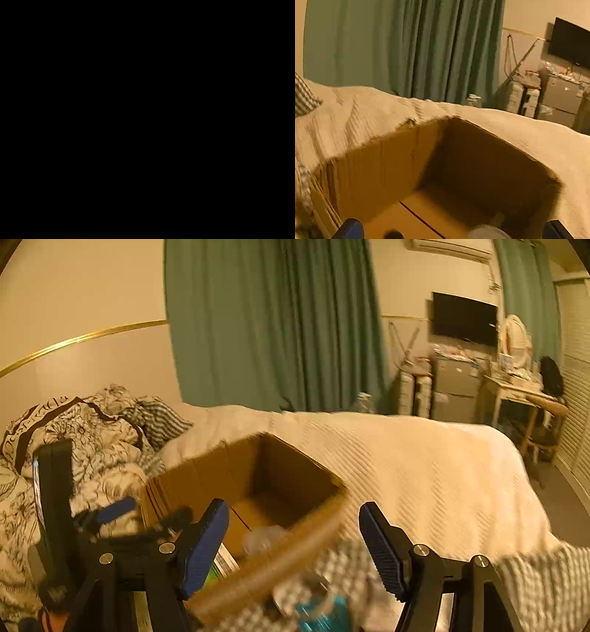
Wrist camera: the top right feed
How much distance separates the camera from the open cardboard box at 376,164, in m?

Roughly 0.276 m from the viewpoint.

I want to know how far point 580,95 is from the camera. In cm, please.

About 181.1 cm.

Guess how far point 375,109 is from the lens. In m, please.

Roughly 0.622 m from the viewpoint.

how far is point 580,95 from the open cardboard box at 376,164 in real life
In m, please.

Estimated: 2.118 m.

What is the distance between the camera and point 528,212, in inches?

Approximately 12.3 in.

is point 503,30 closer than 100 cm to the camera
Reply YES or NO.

NO

